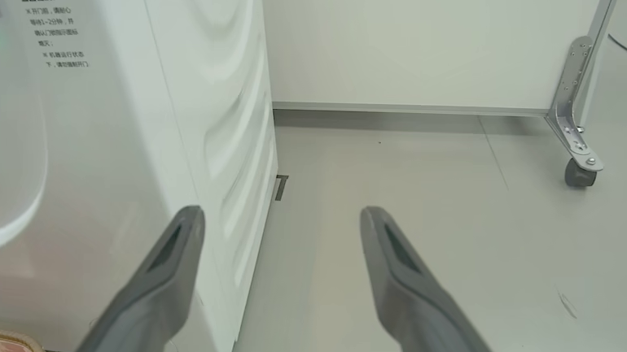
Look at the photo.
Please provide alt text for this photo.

A two-fingered gripper is held above a pale floor beside a white appliance, with a white panel in the background.

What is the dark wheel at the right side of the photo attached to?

The wheel is attached to the bottom of a metal leg.

What's the z-distance of pixel (x=75, y=194) from the camera?

30.2 centimetres.

Are the camera and the castor near (x=575, y=167) separated by more than 49 centimetres?

Yes.

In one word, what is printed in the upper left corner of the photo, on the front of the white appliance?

Text

how far between the castor near (x=575, y=167) and pixel (x=251, y=40)

63.7 centimetres.

